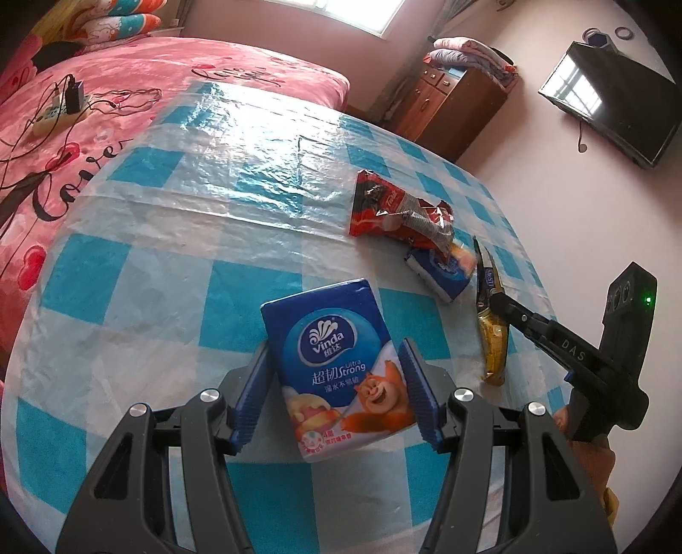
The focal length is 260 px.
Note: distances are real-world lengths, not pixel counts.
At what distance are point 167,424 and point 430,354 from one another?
0.166 meters

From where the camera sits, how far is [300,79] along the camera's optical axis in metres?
0.751

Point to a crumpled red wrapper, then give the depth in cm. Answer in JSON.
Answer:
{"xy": [397, 213], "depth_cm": 20.5}

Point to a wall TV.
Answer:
(609, 102)

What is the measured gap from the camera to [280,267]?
164 mm

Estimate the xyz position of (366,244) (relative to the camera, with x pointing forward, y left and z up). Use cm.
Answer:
(21.0, -2.4, 2.8)

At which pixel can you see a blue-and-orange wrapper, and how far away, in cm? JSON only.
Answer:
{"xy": [443, 269], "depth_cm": 21.6}

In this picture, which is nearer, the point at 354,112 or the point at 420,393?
the point at 420,393

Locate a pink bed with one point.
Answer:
(106, 138)

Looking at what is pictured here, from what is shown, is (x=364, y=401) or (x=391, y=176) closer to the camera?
(x=364, y=401)

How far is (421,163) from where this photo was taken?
15.49 inches

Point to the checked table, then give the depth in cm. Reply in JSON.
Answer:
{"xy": [171, 239], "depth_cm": 14.0}

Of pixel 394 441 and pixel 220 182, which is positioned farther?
pixel 220 182

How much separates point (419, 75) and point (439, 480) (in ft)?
7.952

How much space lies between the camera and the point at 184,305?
123 mm

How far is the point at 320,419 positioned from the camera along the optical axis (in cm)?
9.2

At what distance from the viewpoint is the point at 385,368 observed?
0.104 m

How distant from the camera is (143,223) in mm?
136

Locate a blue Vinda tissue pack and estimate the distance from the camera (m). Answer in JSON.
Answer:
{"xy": [337, 367], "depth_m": 0.103}

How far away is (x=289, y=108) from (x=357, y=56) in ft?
7.469

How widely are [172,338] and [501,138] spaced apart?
157.9 cm

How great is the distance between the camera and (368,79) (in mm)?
1905

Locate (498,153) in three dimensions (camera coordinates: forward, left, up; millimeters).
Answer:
(1077, -855, 665)
